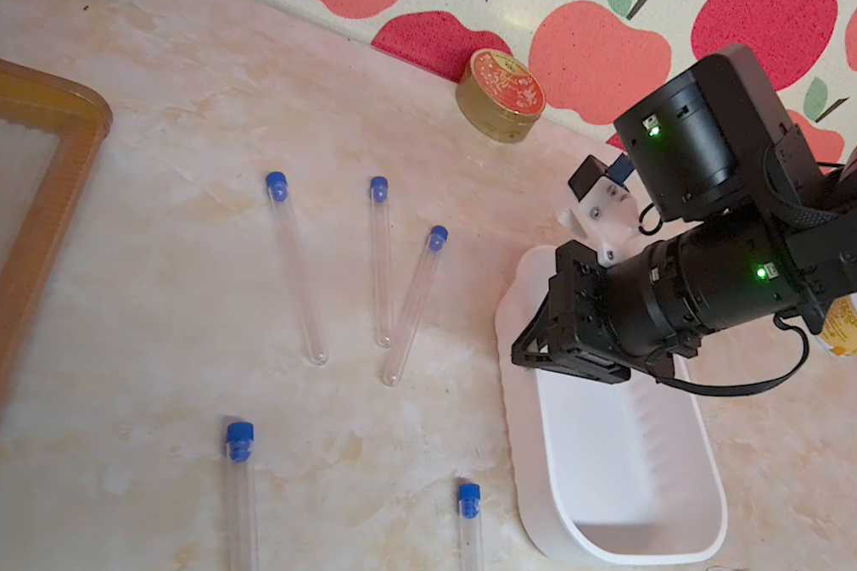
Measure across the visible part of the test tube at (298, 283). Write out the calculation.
True size ≈ 15.7 cm
Edges: (272, 173), (318, 365)
Size in pixels = √((318 - 272)² + (365 - 173)²) = 197 px
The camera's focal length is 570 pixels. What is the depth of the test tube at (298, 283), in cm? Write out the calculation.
Depth = focal length · true size / size in pixels = 570 · 15.7 / 197 = 45.4 cm
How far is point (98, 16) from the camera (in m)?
0.470
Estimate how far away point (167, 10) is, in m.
0.507
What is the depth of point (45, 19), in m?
0.444
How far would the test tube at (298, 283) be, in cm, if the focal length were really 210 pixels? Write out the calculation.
Depth = focal length · true size / size in pixels = 210 · 15.7 / 197 = 16.7 cm
